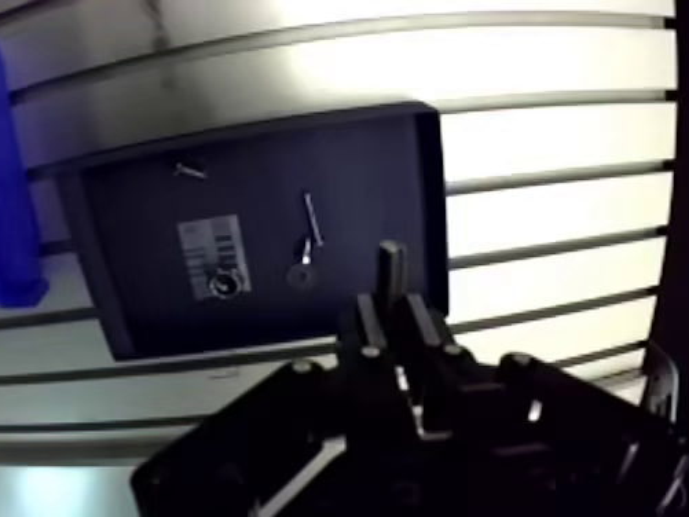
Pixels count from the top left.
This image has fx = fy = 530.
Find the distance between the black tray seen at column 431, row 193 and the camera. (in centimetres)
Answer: approx. 30.1 cm
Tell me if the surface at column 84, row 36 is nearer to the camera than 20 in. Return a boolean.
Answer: true
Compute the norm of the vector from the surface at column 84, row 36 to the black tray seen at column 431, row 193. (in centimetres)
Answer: approx. 21.8 cm
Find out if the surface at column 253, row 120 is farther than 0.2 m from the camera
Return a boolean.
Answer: true
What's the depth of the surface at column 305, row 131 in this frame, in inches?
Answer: approx. 11.2 in
